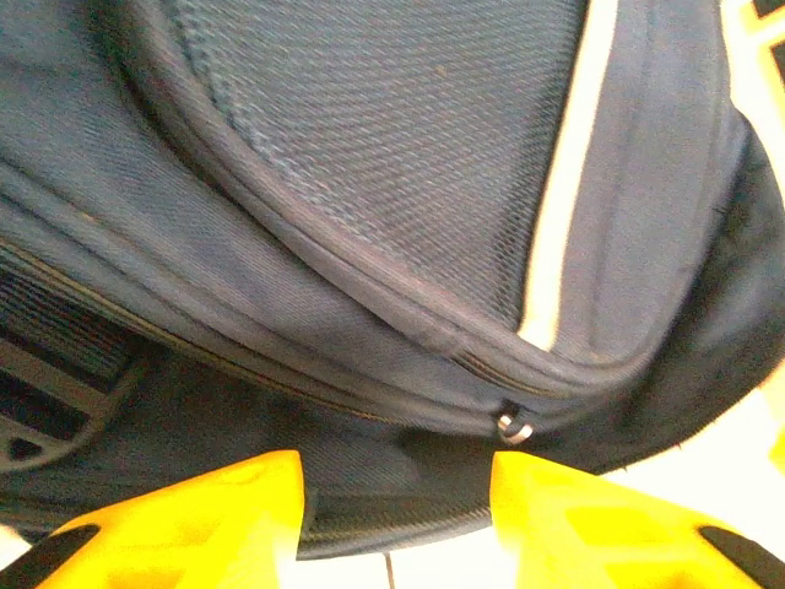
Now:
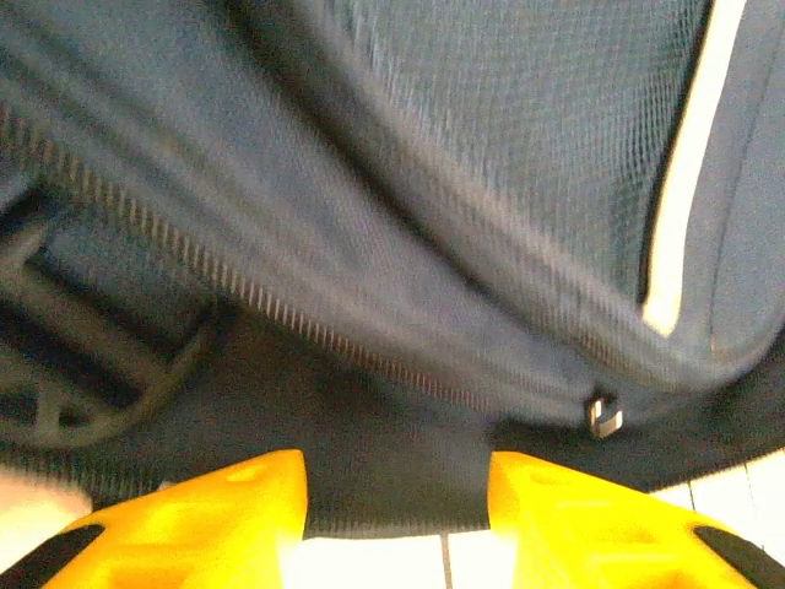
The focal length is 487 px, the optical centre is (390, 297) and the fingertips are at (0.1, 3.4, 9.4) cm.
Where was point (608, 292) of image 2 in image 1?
[483, 320]
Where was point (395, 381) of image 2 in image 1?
[317, 405]
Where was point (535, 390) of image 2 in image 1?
[443, 407]
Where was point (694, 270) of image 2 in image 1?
[572, 293]
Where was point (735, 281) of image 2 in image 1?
[615, 299]
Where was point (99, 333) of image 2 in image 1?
[40, 374]
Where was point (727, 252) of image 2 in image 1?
[607, 274]
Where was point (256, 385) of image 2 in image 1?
[184, 420]
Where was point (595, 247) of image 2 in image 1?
[479, 281]
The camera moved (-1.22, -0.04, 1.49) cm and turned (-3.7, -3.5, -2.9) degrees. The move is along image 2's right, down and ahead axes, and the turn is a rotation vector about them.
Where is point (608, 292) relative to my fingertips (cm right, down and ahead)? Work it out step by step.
In image 1: (483, 320)
Lens distortion: small
Corrected for the turn = (483, 320) rotated by (3.7, 3.5, 2.9) degrees = (514, 294)
Shift in x = 514 - 608 = -94 px
Pixels from centre = 514 - 390 = 124 px
Depth = (focal length * move right - pixels from centre * move ahead) / shift = (487 * (-1.22) - 124 * 1.49) / (-94) = (-594.14 - 184.76) / (-94) = -778.9 / (-94) = 8.3 cm
Right of the camera = (x - centre x) * depth / focal length = (608 - 390) * 8.3 / 487 = 3.7 cm
Down from the camera = (y - centre y) * depth / focal length = (292 - 297) * 8.3 / 487 = -0.1 cm
From the fingertips = (right, down, depth) - fingertips = (3.7, -0.1, 8.3) - (0.1, 3.4, 9.4) = (3.6, -3.5, -1.1) cm
Would the fingertips close on that exact spot? no
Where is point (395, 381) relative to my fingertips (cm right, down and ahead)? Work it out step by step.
In image 1: (317, 405)
Lens distortion: small
Corrected for the turn = (317, 405) rotated by (3.7, 3.5, 2.9) degrees = (343, 369)
Shift in x = 343 - 395 = -52 px
Pixels from centre = 343 - 390 = -47 px
Depth = (focal length * move right - pixels from centre * move ahead) / shift = (487 * (-1.22) - (-47) * 1.49) / (-52) = (-594.14 - (-70.03)) / (-52) = -524.11 / (-52) = 10.1 cm
Right of the camera = (x - centre x) * depth / focal length = (395 - 390) * 10.1 / 487 = 0.1 cm
Down from the camera = (y - centre y) * depth / focal length = (381 - 297) * 10.1 / 487 = 1.7 cm
From the fingertips = (right, down, depth) - fingertips = (0.1, 1.7, 10.1) - (0.1, 3.4, 9.4) = (0.0, -1.7, 0.7) cm
Would the fingertips close on that exact spot? maybe
